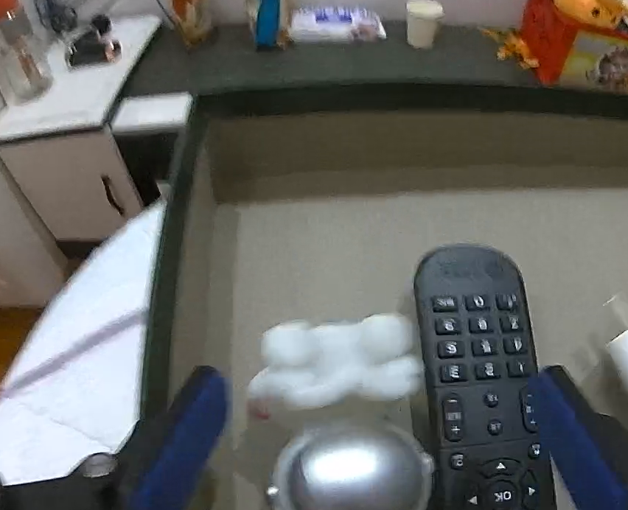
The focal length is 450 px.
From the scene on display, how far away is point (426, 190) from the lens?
0.720ft

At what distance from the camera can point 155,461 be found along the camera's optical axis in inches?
3.00

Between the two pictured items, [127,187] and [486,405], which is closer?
[486,405]

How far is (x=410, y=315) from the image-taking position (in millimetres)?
183

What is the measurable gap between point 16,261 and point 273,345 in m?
1.01

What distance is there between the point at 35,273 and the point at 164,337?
103.7cm

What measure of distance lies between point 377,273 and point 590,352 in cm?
10.1

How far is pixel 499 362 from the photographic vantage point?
15.1 cm

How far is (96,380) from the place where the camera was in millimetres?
174

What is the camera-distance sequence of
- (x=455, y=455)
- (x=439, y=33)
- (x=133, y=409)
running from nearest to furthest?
(x=455, y=455) → (x=133, y=409) → (x=439, y=33)

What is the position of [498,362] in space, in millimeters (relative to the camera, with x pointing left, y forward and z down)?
(-66, 151, 39)

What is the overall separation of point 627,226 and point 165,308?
0.23 metres

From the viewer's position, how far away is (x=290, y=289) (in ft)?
0.63

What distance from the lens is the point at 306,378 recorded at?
11.9 cm

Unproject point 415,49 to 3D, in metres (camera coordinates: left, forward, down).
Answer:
(-0.199, 0.853, -0.426)

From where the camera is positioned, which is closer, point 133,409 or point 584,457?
point 584,457

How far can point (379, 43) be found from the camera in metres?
0.86
